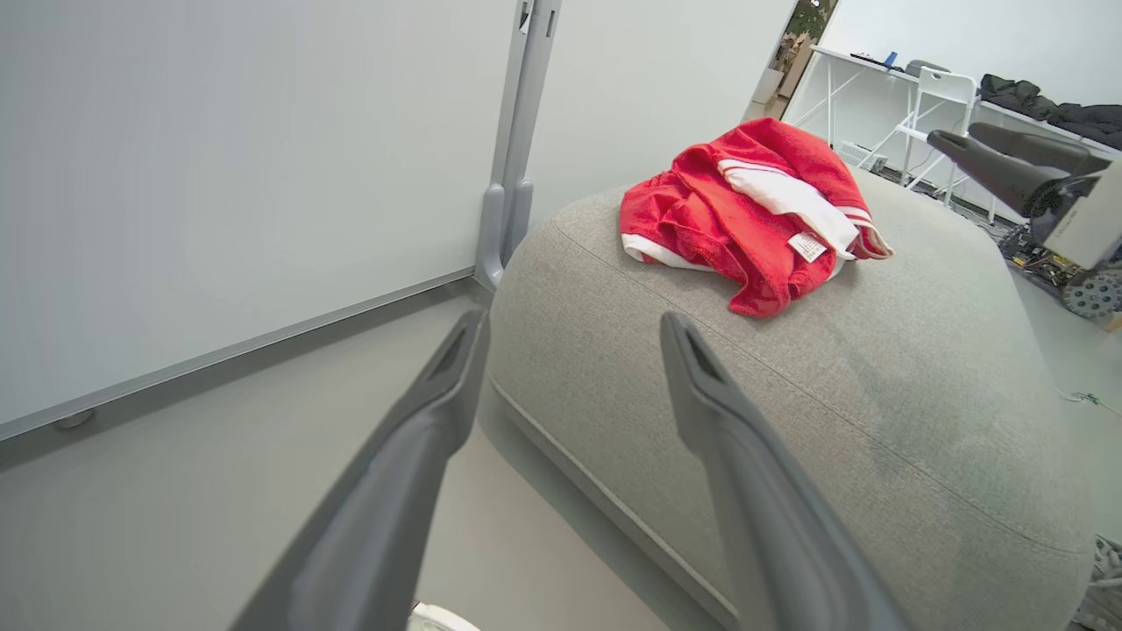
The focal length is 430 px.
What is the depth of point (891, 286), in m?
0.438
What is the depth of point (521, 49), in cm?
61.0
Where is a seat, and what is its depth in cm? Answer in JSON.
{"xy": [832, 412], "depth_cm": 31.8}
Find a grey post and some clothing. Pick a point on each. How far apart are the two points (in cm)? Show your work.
Grey post: at (514, 175), depth ≈ 73.5 cm
Clothing: at (700, 218), depth ≈ 37.1 cm
Difference across the image ≈ 24.7 cm
Depth difference = 73.5 - 37.1 = 36.4 cm
Total distance = √(difference across the image² + depth difference²) = √(24.7² + 36.4²) = 44.0 cm
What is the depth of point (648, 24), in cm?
76.7
